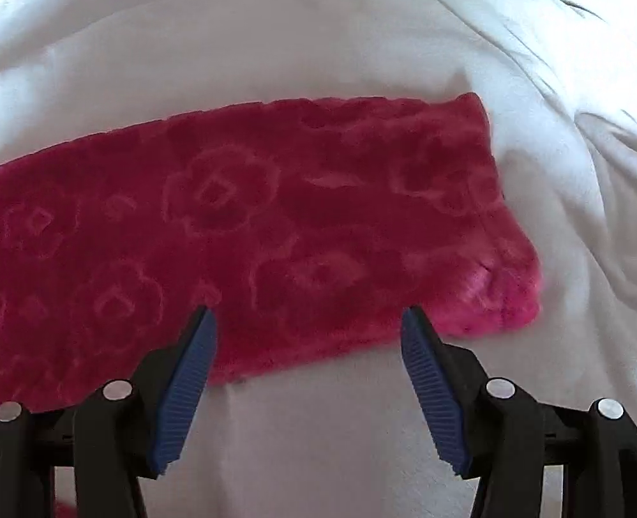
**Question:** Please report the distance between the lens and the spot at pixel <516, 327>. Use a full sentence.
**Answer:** From the viewpoint of this photo, the spot at pixel <516, 327> is 17.3 cm away.

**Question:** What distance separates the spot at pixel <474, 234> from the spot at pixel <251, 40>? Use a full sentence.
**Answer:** A straight line from the spot at pixel <474, 234> to the spot at pixel <251, 40> would be 23.4 cm long.

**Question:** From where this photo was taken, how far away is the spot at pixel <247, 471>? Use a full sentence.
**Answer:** Looking through the camera, the spot at pixel <247, 471> is about 20.6 cm away.

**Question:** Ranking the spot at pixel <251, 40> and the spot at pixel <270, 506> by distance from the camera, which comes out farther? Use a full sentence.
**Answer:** In terms of distance to the camera, between the spot at pixel <251, 40> and the spot at pixel <270, 506> the larger belongs to the spot at pixel <251, 40>.

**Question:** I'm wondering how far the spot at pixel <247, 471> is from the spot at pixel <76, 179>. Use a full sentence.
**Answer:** The direct distance between the spot at pixel <76, 179> and the spot at pixel <247, 471> works out to 24.7 cm.

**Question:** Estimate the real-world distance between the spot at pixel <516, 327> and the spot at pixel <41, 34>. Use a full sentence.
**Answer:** The distance of the spot at pixel <516, 327> from the spot at pixel <41, 34> is about 98.0 cm.

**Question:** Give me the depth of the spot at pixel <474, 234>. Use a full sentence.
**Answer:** The camera sees the spot at pixel <474, 234> at a depth of 19.7 cm.

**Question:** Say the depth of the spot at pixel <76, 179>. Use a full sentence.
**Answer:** Looking through the camera, the spot at pixel <76, 179> is about 26.6 cm away.

